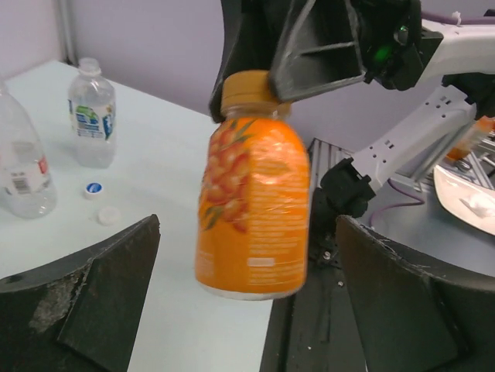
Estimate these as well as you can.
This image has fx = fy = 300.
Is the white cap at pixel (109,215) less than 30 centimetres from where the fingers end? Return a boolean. false
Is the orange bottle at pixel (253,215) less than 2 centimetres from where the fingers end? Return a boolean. true
